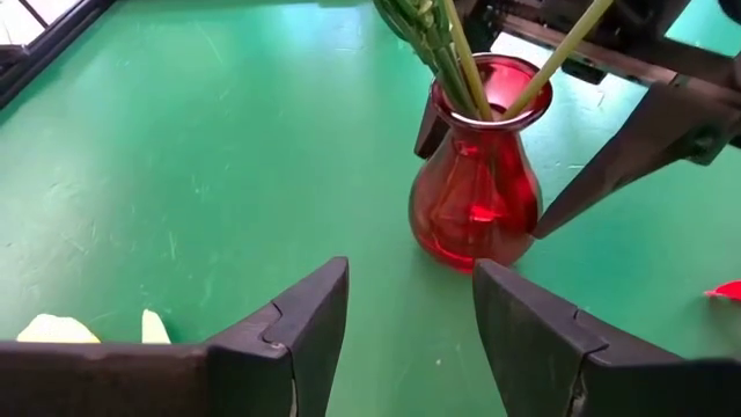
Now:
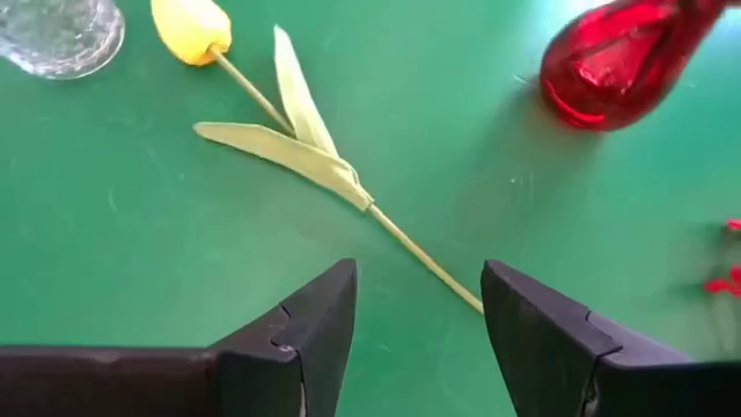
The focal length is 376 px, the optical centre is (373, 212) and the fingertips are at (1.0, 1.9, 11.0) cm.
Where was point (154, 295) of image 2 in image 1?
out of view
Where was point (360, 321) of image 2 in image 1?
out of view
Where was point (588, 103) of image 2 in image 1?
[467, 248]
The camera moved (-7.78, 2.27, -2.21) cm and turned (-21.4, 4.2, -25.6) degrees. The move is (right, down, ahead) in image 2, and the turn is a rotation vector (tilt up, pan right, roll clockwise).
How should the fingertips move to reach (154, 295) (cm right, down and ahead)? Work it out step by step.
Same point in image 1: out of view, so can't triangulate
Depth by eye: about 18.5 cm
Right of the camera: about -10.9 cm
Down from the camera: about 4.2 cm
From the fingertips = (right, down, depth) - fingertips = (-10.9, 4.2, 18.5) - (1.0, 1.9, 11.0) = (-11.9, 2.3, 7.5) cm
Between the fingers? no
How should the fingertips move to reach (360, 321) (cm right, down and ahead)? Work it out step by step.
Same point in image 1: out of view, so can't triangulate
Depth by eye: about 19.2 cm
Right of the camera = (x - centre x) * depth / focal length = (360 - 373) * 19.2 / 376 = -0.7 cm
Down from the camera = (y - centre y) * depth / focal length = (321 - 212) * 19.2 / 376 = 5.6 cm
From the fingertips = (right, down, depth) - fingertips = (-0.7, 5.6, 19.2) - (1.0, 1.9, 11.0) = (-1.7, 3.7, 8.2) cm
Between the fingers? no
